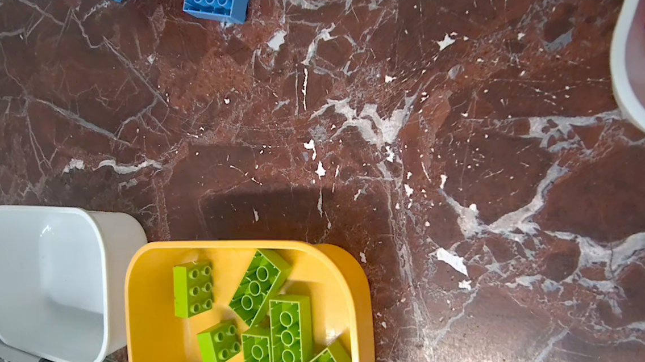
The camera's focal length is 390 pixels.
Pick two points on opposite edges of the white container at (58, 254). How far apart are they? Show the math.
Physical size ≈ 17.9 cm
Edges: (52, 360), (69, 208)
Size in pixels = √((69 − 52)² + (360 − 208)²) = 153 px
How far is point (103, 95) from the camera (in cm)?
48.0
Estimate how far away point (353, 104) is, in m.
0.33
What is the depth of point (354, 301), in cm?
27.1
